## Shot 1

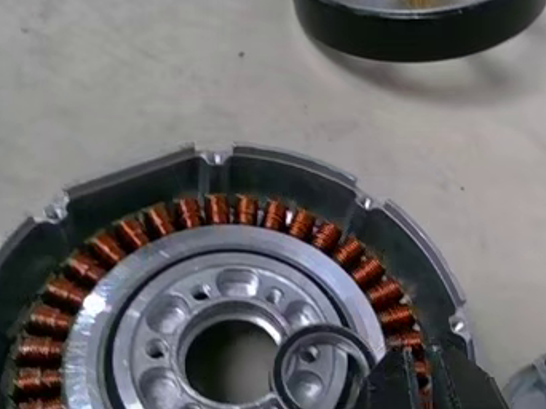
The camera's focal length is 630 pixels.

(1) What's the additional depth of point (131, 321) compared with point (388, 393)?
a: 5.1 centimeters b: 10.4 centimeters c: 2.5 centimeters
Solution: c
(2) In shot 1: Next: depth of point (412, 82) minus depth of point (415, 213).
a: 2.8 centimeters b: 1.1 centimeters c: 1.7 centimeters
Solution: a
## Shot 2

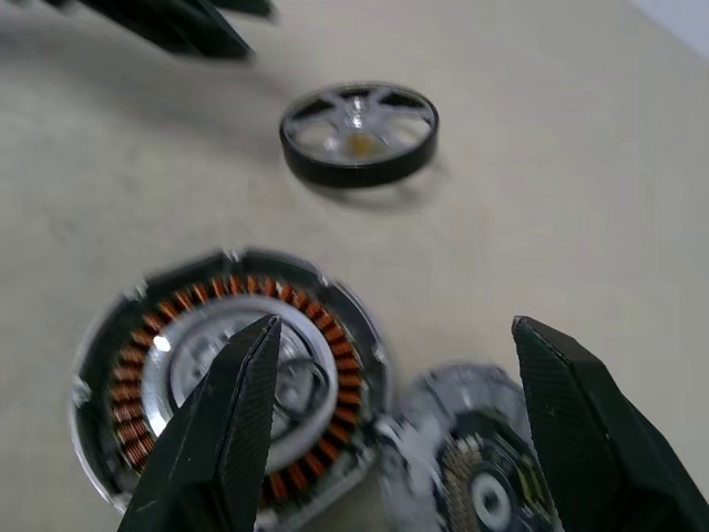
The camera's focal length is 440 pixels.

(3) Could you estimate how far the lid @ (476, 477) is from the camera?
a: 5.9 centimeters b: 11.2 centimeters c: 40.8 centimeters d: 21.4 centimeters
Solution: b
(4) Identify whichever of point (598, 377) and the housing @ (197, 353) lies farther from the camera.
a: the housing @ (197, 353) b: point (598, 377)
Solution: a
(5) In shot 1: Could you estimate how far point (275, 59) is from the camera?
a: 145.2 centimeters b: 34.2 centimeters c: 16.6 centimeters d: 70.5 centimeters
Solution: c
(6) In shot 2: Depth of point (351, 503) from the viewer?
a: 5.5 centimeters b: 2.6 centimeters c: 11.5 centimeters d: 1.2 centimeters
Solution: c
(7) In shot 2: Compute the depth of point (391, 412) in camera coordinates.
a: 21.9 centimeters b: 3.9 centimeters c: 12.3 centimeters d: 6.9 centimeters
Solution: c
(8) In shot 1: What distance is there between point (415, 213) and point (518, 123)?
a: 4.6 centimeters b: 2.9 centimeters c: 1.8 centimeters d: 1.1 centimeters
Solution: a
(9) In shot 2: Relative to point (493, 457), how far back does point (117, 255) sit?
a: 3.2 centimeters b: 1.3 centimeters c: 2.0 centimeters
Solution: a
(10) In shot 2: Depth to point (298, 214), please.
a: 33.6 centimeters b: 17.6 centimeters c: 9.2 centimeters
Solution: b
